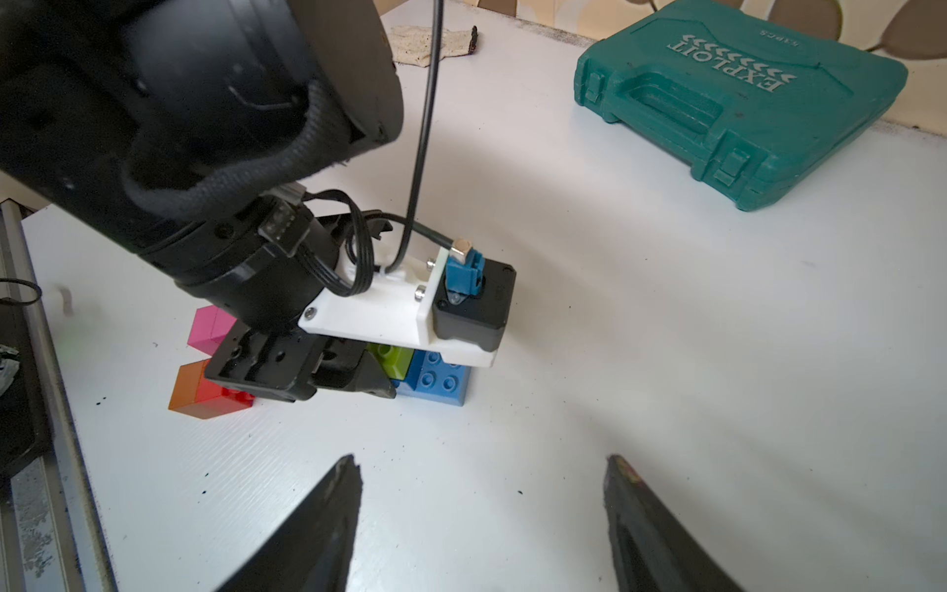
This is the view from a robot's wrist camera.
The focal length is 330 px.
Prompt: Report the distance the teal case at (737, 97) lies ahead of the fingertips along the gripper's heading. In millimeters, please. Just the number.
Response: 280

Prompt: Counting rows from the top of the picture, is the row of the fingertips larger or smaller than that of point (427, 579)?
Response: smaller

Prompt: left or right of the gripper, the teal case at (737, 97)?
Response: right

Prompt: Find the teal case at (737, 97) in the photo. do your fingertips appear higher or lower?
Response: lower

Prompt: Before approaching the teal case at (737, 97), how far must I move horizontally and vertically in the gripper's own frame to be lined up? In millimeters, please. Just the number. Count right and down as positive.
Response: 230, -100

